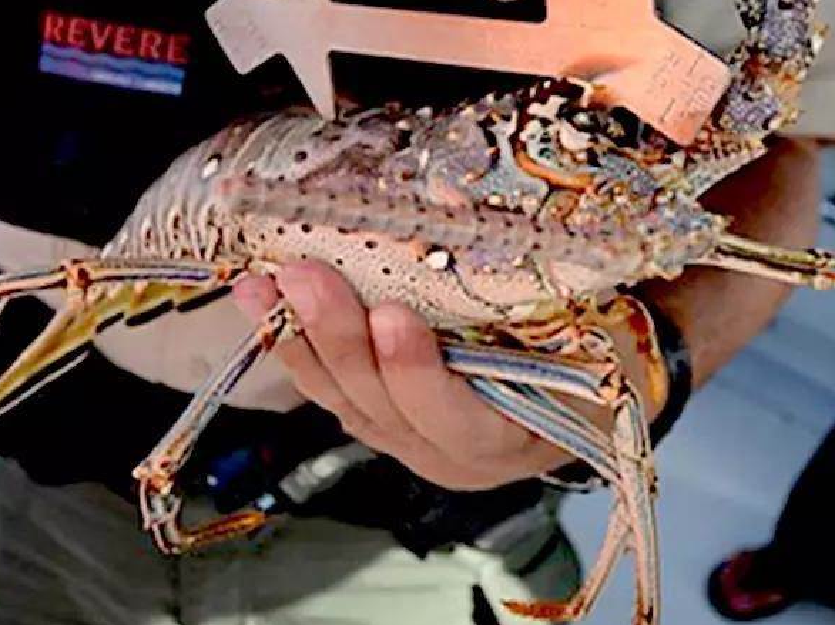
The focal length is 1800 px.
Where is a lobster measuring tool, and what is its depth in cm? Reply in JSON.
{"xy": [550, 47], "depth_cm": 53.2}
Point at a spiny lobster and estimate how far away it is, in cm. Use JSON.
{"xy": [480, 254], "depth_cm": 58.5}
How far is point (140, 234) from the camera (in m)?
0.681
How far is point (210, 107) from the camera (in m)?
0.677
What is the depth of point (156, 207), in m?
0.681
